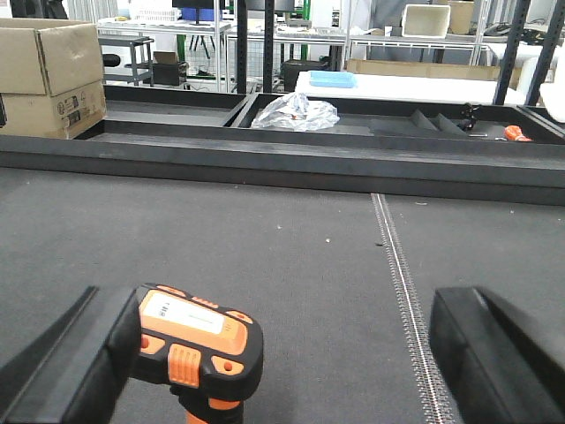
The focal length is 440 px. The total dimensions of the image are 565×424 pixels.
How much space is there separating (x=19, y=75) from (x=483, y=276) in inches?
38.24

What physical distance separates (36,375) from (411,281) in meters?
0.623

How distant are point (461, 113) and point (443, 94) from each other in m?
0.281

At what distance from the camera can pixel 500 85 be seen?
73.03 inches

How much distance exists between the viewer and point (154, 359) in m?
0.284

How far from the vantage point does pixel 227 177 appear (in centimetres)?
94.2

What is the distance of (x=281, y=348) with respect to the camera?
519 mm

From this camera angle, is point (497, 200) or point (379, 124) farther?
point (379, 124)

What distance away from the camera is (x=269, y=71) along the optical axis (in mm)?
1936

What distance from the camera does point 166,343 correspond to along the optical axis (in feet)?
0.957

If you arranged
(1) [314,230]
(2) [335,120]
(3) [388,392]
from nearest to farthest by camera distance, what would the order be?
1. (3) [388,392]
2. (1) [314,230]
3. (2) [335,120]

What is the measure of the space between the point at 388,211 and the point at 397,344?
0.357 m

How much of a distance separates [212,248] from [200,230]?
0.220ft

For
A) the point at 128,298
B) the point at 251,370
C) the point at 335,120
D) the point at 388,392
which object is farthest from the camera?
the point at 335,120

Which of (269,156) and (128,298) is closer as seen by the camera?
(128,298)

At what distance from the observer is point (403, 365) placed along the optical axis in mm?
502

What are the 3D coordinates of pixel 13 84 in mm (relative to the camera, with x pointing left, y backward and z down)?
(569, -949, -241)

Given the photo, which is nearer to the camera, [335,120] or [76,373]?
[76,373]

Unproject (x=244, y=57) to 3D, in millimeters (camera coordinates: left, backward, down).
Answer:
(153, -1862, -589)

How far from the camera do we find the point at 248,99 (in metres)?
1.785

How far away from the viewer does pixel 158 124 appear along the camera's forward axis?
3.870 ft

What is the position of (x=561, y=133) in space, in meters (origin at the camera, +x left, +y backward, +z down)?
(-0.946, -1.494, -0.214)

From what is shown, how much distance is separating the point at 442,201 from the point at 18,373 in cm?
89.8
